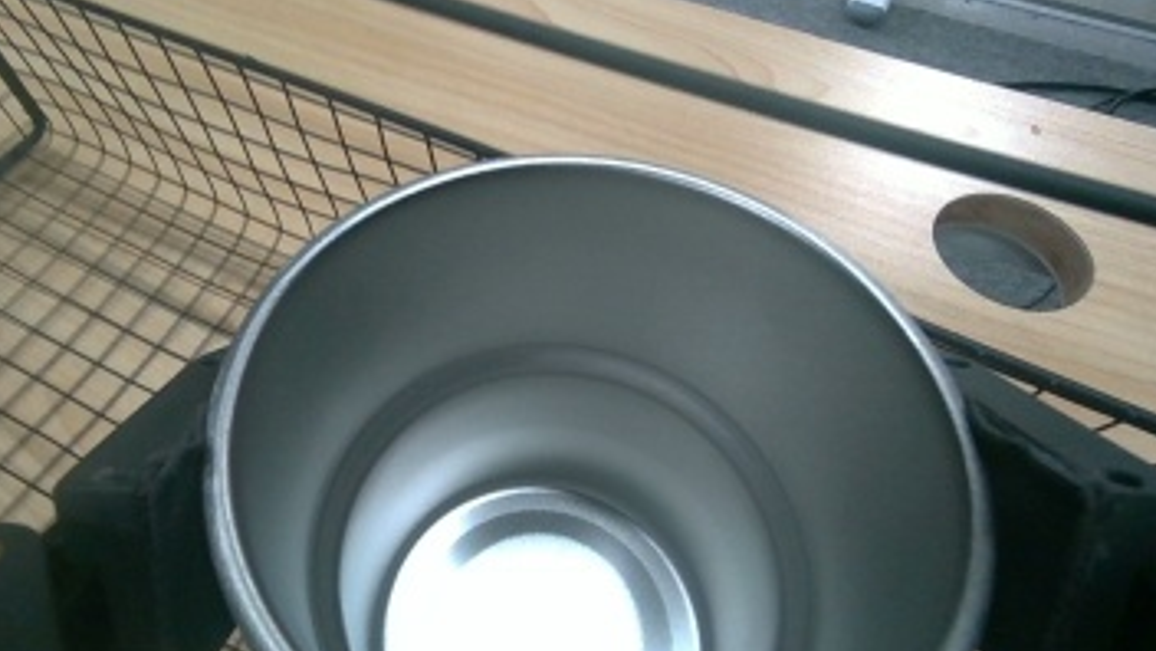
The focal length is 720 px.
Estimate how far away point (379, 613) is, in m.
0.11
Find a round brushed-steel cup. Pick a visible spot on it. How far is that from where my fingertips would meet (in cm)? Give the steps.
Where the fingertips would meet: pixel (567, 389), depth: about 11.2 cm
Round brushed-steel cup: pixel (596, 507), depth: about 12.7 cm
Ahead = object depth - fingertip depth = 12.7 - 11.2 = 1.5 cm
Right of the fingertips: about 0.6 cm
Down from the fingertips: about 2.2 cm
Straight-line distance = sqrt(ahead^2 + right^2 + down^2) = sqrt(1.5^2 + 0.6^2 + 2.2^2) = 2.7 cm
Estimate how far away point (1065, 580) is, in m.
0.07
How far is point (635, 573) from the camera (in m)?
0.12
